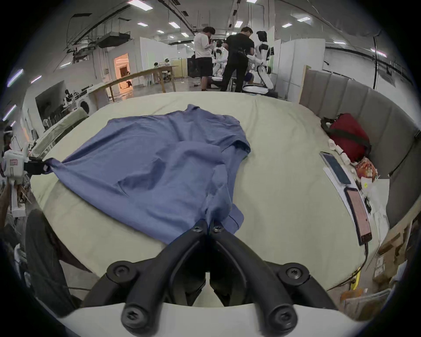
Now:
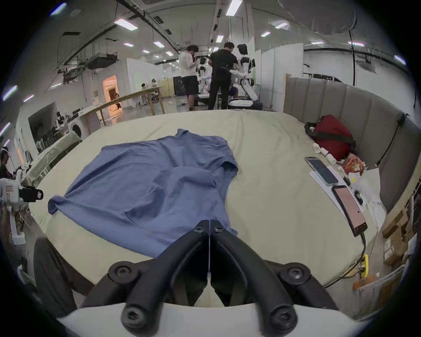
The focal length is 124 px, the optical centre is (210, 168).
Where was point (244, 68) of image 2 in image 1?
[262, 55]
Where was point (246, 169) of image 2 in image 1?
[258, 153]
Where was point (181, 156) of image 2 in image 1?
[189, 132]
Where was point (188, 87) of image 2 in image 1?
[201, 69]
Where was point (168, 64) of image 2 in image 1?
[182, 45]
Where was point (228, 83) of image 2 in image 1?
[244, 68]
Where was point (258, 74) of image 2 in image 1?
[276, 63]
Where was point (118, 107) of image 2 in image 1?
[129, 85]
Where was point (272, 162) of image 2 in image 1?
[286, 150]
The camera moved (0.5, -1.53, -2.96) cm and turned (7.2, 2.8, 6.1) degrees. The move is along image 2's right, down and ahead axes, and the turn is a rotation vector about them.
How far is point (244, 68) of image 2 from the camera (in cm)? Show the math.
In image 1: (262, 55)
Lens distortion: too large to triangulate
Depth ~ 171.3 cm
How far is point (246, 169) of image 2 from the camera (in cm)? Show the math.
In image 1: (258, 153)
Lens distortion: small
With the camera's turn undone = (258, 153) rotated by (-7.2, -2.8, -6.1) degrees = (250, 164)
Disparity in y = 164 - 169 = -5 px, too small to triangulate
Depth ~ 33.4 cm
